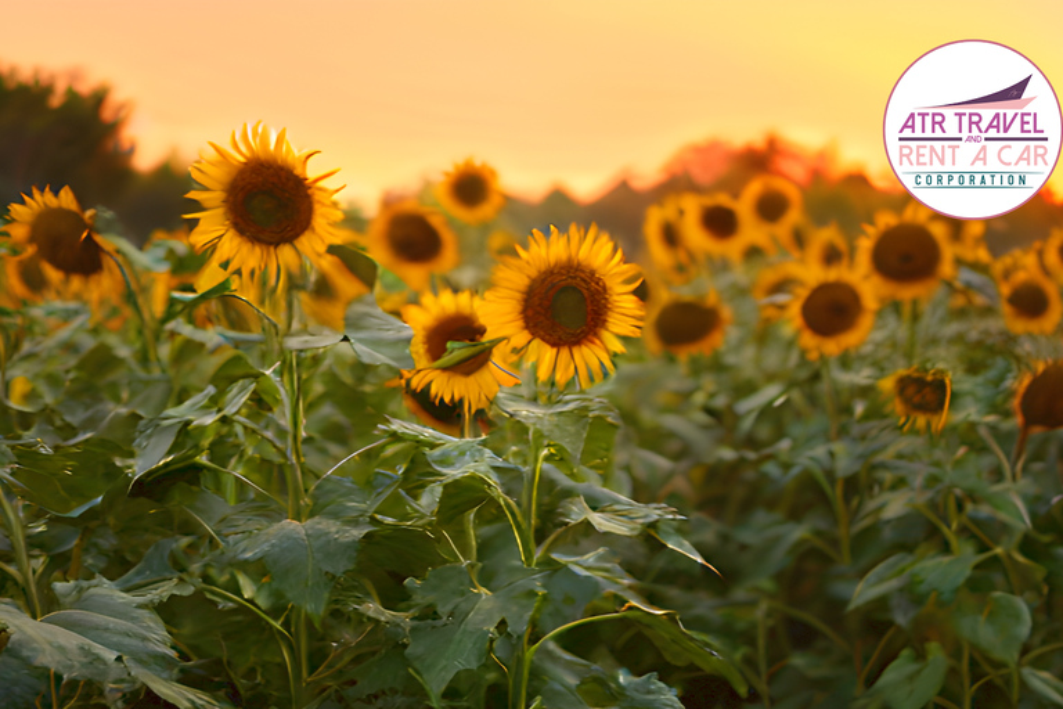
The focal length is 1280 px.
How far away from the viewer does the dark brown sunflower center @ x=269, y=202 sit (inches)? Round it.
67 in
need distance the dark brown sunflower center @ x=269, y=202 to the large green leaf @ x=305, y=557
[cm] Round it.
49 cm
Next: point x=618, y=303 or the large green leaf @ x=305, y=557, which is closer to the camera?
The large green leaf @ x=305, y=557
